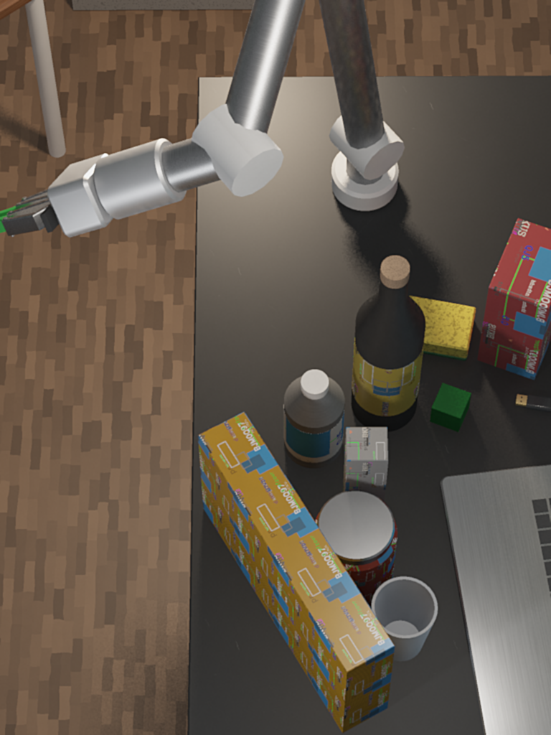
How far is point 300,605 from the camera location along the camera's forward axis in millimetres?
2294

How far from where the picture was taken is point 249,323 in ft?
8.663

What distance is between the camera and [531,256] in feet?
8.163

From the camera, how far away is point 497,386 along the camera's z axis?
259.9 centimetres

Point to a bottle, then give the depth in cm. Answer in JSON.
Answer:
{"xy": [388, 352], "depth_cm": 240.7}

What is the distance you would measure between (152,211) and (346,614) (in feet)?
5.082

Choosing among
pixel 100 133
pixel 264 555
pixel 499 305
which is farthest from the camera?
pixel 100 133

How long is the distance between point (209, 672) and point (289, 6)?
2.431ft

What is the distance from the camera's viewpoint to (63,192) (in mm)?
2177

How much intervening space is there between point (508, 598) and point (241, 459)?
34.8 centimetres

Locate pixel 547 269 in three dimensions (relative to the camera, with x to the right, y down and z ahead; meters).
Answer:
(0.300, -0.108, 2.480)

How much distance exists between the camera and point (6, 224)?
7.275 ft

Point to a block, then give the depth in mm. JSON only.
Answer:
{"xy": [450, 407], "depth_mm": 2547}

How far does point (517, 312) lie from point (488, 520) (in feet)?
0.765

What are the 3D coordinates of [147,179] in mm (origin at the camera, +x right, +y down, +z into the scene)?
(-123, -181, 2155)

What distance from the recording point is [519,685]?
241.2 cm

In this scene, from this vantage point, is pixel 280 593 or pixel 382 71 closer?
pixel 280 593

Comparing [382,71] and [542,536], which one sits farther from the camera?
[382,71]

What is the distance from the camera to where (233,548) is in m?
2.476
